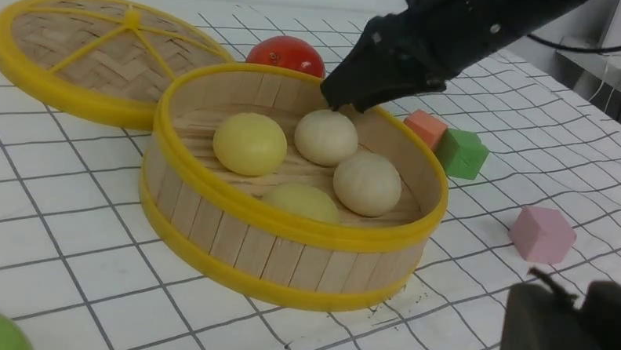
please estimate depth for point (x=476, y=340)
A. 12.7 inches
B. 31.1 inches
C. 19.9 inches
C.
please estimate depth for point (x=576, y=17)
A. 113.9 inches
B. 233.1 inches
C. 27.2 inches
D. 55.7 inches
D.
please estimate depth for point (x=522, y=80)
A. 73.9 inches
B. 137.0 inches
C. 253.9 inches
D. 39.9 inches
D.
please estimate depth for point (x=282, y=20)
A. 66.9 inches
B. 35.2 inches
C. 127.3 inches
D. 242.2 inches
B.
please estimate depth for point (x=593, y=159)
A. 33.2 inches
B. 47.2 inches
A.
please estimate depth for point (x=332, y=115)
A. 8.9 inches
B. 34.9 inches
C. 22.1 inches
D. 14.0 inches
C.
